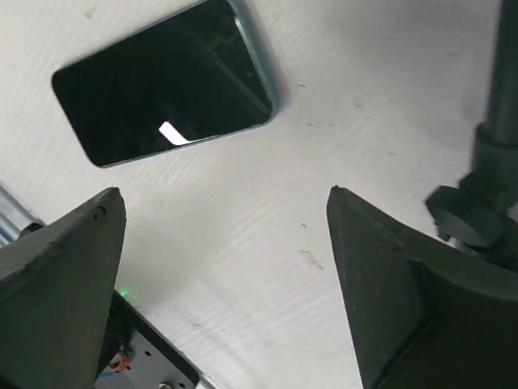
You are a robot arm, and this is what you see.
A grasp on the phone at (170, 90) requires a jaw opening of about 7.0 cm.
